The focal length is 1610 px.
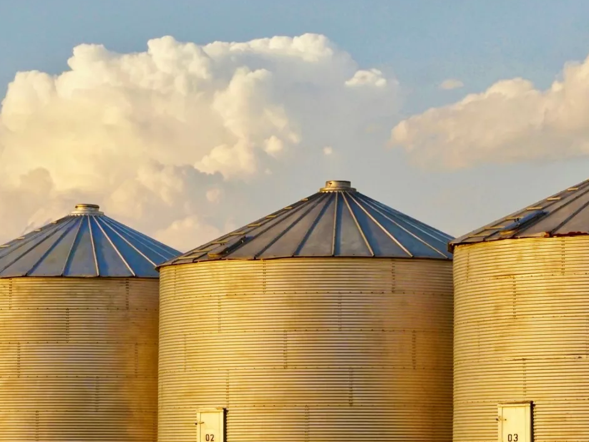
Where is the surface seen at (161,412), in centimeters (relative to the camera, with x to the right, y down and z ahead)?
(-412, 592, 4982)

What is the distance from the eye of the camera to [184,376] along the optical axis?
4835 centimetres

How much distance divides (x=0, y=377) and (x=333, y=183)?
42.0 ft

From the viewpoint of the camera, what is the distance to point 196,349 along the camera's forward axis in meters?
47.9

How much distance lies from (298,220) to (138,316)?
749cm

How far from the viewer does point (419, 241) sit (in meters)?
48.3

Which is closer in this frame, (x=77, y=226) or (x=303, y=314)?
(x=303, y=314)

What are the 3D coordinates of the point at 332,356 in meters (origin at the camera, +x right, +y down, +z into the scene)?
(1.09, 3.85, 45.80)

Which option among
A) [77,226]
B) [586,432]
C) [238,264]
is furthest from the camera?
[77,226]

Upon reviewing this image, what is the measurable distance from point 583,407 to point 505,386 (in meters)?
2.31

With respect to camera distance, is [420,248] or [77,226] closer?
[420,248]

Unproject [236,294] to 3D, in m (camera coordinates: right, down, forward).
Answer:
(-1.70, 2.16, 47.00)

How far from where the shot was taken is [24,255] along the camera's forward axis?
5549cm

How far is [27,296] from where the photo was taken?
176ft

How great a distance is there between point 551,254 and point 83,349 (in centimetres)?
1859

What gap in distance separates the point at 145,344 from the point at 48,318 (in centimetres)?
329

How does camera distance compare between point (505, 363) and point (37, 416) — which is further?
point (37, 416)

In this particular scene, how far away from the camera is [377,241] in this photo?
4766 cm

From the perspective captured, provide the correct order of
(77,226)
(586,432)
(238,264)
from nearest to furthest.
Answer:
(586,432)
(238,264)
(77,226)

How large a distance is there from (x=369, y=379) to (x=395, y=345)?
4.20ft

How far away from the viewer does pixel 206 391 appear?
4741cm

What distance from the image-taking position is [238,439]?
46457 mm

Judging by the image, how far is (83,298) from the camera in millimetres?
53432
